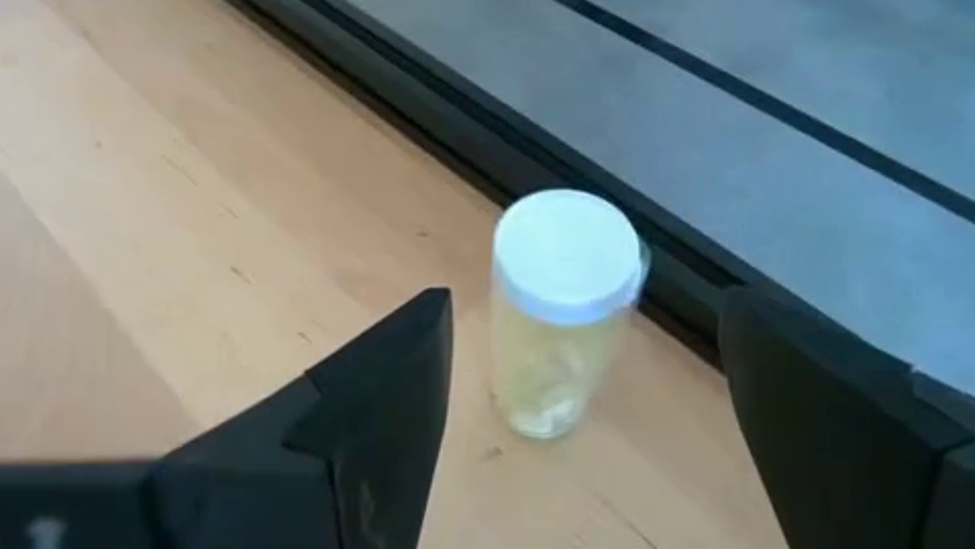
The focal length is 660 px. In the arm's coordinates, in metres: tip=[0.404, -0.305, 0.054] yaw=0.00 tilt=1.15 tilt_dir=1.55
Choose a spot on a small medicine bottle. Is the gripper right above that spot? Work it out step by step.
Small medicine bottle: at (561, 333)
Where the gripper would land: (593, 350)
Offset right in the image: about -0.005 m
Offset up in the image: about 0.004 m
Image right, in the arm's axes = (cos(yaw), sin(yaw)) = (cos(0.00), sin(0.00)) = (1.000, 0.000)
Image up, in the arm's axes = (-sin(yaw), cos(yaw)) = (0.000, 1.000)
Move = offset right * image right + offset up * image up = -0.005 * (1.000, 0.000) + 0.004 * (0.000, 1.000) = (-0.005, 0.004) m
Target = tip + move = (0.404, -0.305) + (-0.005, 0.004) = (0.399, -0.301) m
Length of the move = sqrt((-0.005)^2 + 0.004^2) = 0.006 m
Lined up (within 0.02 m)? 0.006 < 0.02, so yes
